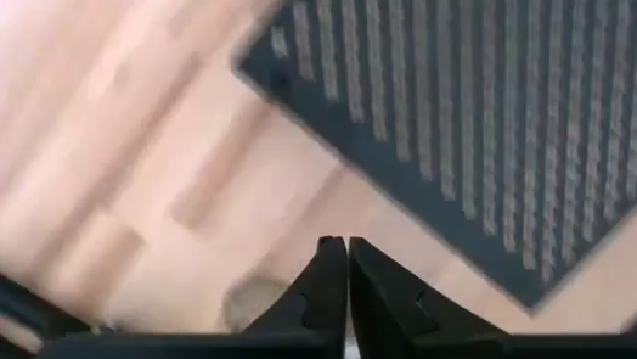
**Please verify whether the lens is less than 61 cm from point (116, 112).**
Yes.

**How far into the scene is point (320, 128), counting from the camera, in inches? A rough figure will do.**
Approx. 8 in.

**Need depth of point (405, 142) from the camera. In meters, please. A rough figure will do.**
Approx. 0.20 m.

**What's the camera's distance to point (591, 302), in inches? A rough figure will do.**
Approx. 15 in.

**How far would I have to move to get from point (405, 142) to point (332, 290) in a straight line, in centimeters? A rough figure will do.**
Approx. 14 cm.

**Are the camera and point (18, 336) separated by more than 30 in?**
No.

